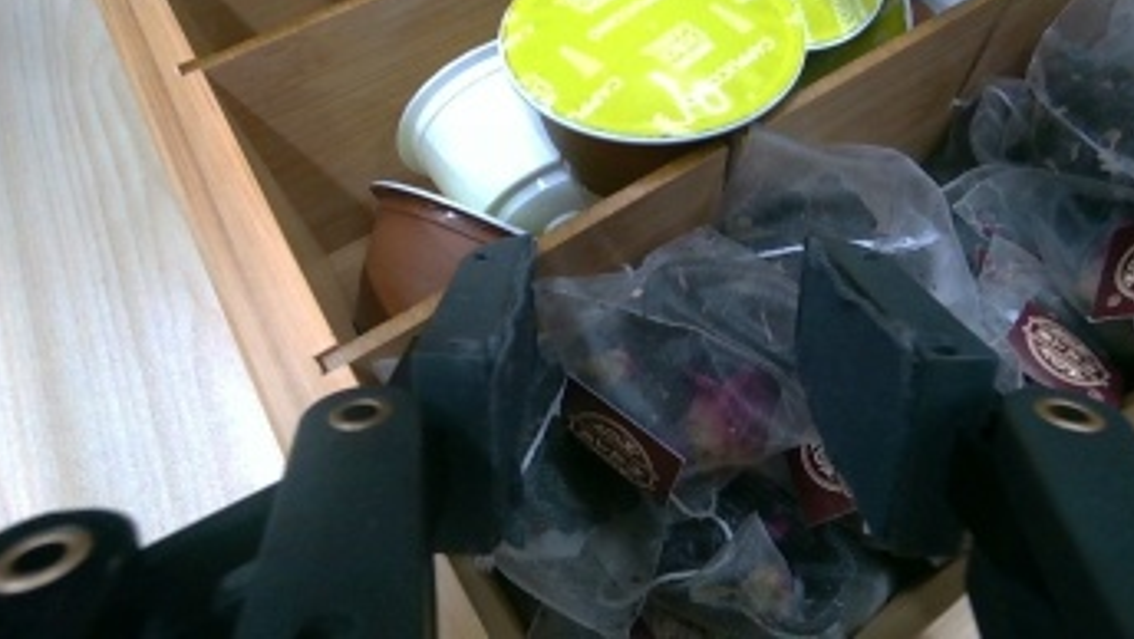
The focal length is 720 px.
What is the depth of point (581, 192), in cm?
14.4
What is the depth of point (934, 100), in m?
0.15
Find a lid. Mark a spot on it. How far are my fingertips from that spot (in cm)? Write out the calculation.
Where the fingertips would meet: at (662, 285), depth ≈ 11.2 cm
Lid: at (651, 41), depth ≈ 12.0 cm
Ahead = object depth - fingertip depth = 12.0 - 11.2 = 0.8 cm
Right of the fingertips ≈ -0.1 cm
Down from the fingertips ≈ -4.0 cm
Distance = sqrt(ahead^2 + right^2 + down^2) = sqrt(0.8^2 + (-0.1)^2 + (-4.0)^2) = 4.1 cm
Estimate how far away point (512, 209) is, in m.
0.15
